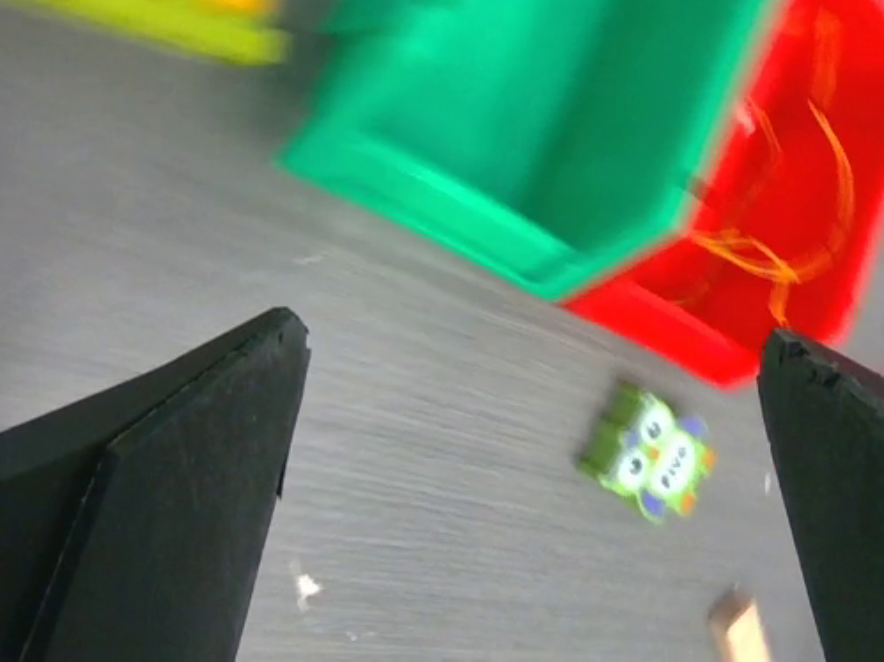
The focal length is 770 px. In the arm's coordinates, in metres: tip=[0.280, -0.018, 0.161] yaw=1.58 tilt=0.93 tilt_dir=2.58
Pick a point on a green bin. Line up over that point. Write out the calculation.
Green bin: pixel (574, 45)
Where the gripper would land: (286, 245)
Offset right in the picture ≈ 0.125 m
Offset up in the picture ≈ 0.077 m
Picture right, in the arm's axes = (cos(yaw), sin(yaw)) = (cos(1.58), sin(1.58)) = (-0.009, 1.000)
Picture up, in the arm's axes = (-sin(yaw), cos(yaw)) = (-1.000, -0.009)
Move = offset right × picture right + offset up × picture up = 0.125 × (-0.009, 1.000) + 0.077 × (-1.000, -0.009) = (-0.078, 0.124) m
New position = tip + move = (0.280, -0.018) + (-0.078, 0.124) = (0.202, 0.106) m
Length of the move = √((-0.078)² + 0.124²) = 0.146 m
Lined up to begin with (within 0.02 m)? 0.146 ≥ 0.02, so no
